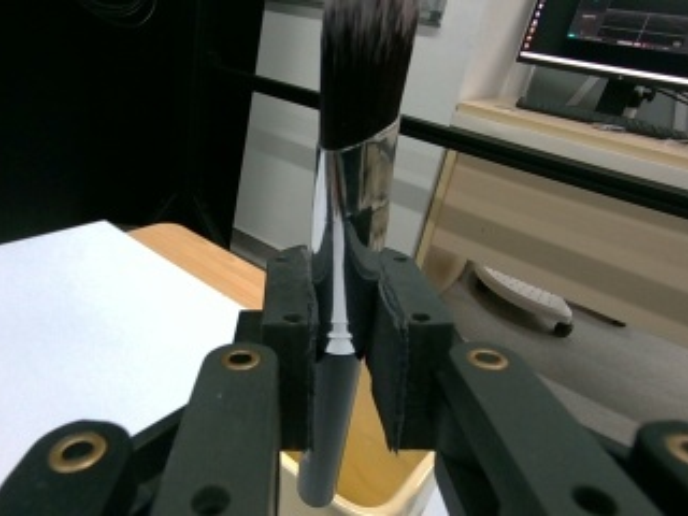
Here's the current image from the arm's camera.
Compute the depth of the spot at pixel (420, 196) in camera coordinates. A rough figure will do.
About 5 ft from the camera.
farther from camera: the brush seen at (349, 216) than the spot at pixel (607, 127)?
no
If I'm looking through this camera, how far away is the spot at pixel (306, 235)? A rough figure will do.
I'd say 6 ft.
The spot at pixel (450, 407) is it farther from camera than the spot at pixel (192, 108)?
no
Estimate depth: the spot at pixel (478, 332). A rough figure will do.
Roughly 6 ft from the viewpoint.
